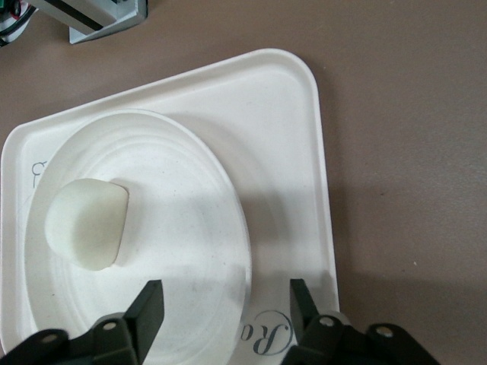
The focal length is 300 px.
Input: Which horizontal and vertical shift centers the end effector on the tray at column 251, row 106? Use cm. Roughly is fine.
Output: Right by 2 centimeters, then up by 11 centimeters
Input: Which way is the plate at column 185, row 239 from the fingertips, left or right, and how far? Use cm. Roughly is fine.
Output: Left by 3 centimeters
Input: Along the line the hand is pointing, how far ahead of the fingertips does the tray at column 251, row 106 lie? Use cm. Roughly is fine.
Output: 4 centimeters
Input: How far ahead of the fingertips, along the gripper's axis, is the plate? Use cm. Roughly is fine.
Output: 4 centimeters
